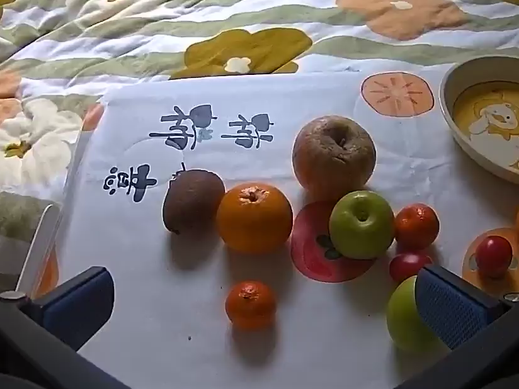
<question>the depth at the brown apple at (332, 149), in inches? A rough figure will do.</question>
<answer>The depth is 15 inches.</answer>
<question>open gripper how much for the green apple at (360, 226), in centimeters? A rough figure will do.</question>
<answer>5 centimeters</answer>
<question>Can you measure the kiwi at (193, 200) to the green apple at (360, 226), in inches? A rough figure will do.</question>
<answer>approx 5 inches</answer>
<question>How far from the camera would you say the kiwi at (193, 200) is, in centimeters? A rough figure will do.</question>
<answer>The depth is 38 centimeters.</answer>
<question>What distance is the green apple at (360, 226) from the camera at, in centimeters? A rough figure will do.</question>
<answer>34 centimeters from the camera.</answer>
